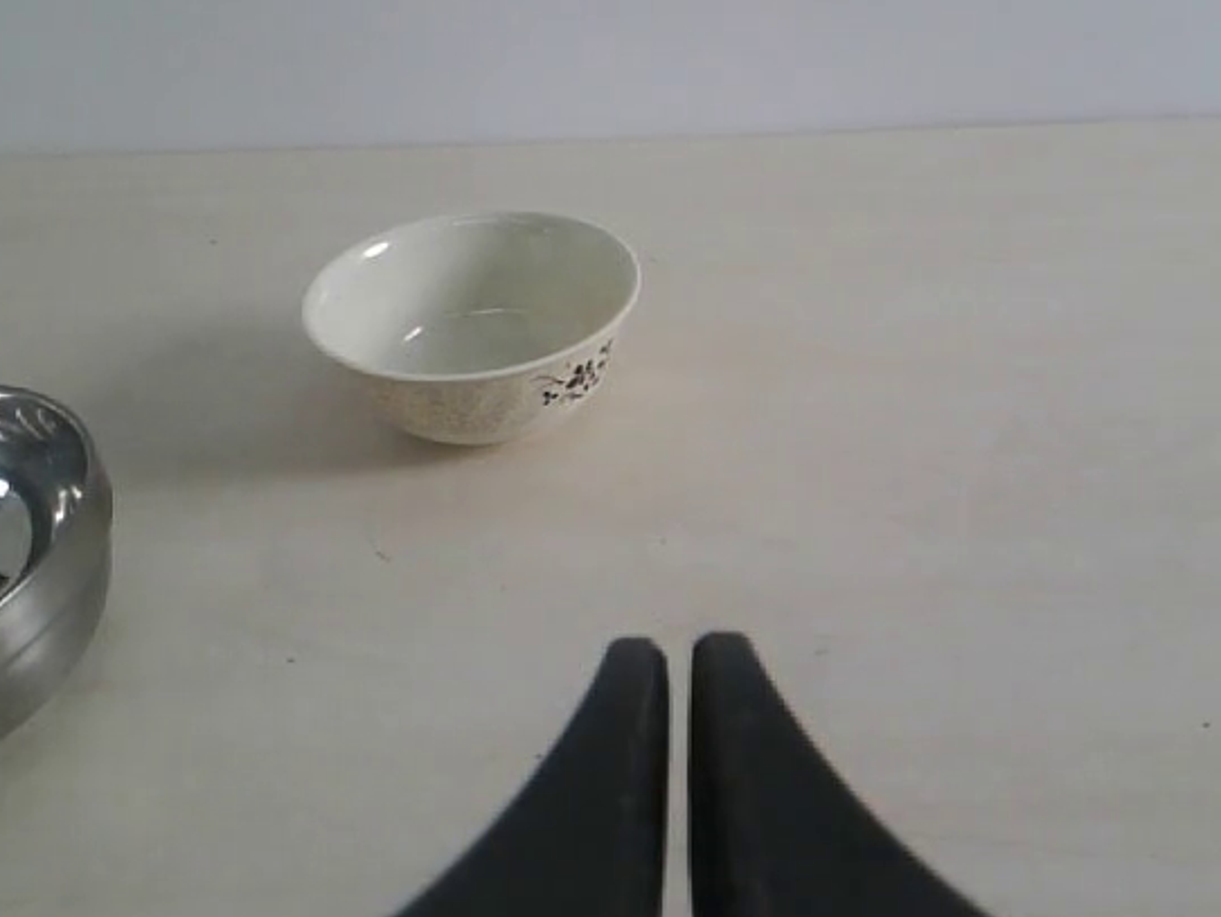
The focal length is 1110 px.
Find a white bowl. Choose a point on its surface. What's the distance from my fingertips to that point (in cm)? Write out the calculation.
Where the fingertips would meet: at (678, 713), depth ≈ 12.0 cm
White bowl: at (478, 321), depth ≈ 47.4 cm
Ahead = object depth - fingertip depth = 47.4 - 12.0 = 35.4 cm
Right of the fingertips ≈ -8.7 cm
Down from the fingertips ≈ -7.4 cm
Distance = √(ahead² + right² + down²) = √(35.4² + (-8.7)² + (-7.4)²) = 37.2 cm
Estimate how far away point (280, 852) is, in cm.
29.0
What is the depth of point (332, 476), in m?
0.413
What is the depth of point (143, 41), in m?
0.631
